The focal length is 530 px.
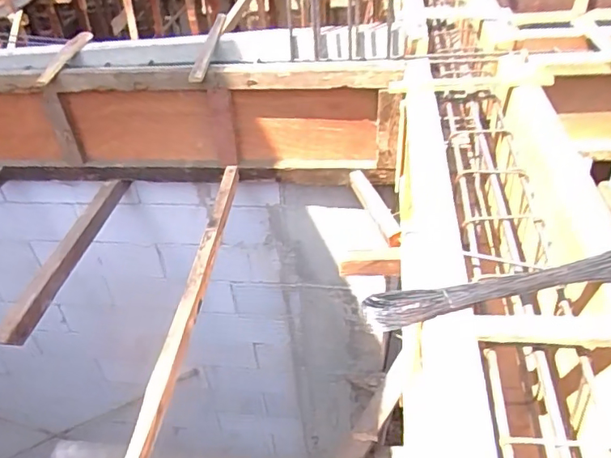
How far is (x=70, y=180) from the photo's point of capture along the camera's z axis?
203.9cm

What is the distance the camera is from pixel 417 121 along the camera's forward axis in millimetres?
1546

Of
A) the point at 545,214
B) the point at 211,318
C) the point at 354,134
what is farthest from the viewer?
the point at 211,318

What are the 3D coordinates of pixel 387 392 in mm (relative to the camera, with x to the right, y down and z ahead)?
(357, 715, 2341)

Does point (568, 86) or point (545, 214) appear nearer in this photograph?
point (545, 214)

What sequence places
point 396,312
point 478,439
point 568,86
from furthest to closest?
point 478,439, point 568,86, point 396,312

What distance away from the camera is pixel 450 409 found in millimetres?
2141

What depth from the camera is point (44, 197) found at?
2.16 m

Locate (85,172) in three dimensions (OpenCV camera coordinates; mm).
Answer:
(-861, -220, 2029)

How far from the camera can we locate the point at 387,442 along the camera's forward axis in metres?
2.26

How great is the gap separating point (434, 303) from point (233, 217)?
1.39 m

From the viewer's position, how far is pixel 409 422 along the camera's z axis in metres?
2.21

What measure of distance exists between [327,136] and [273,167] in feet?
0.83

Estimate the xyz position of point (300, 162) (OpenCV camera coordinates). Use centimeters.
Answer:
(-1.8, -23.9, 189.5)

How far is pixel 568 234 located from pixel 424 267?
2.581 feet

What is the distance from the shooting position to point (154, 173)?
1.98 metres

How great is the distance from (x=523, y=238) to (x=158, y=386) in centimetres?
90.4

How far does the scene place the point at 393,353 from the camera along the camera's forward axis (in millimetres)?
2447

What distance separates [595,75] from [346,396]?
179.6 centimetres

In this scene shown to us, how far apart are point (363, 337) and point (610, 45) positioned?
4.682 ft

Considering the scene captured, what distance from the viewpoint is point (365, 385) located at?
2453 mm

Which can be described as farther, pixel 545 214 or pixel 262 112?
pixel 262 112

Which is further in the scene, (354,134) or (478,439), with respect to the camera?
(478,439)
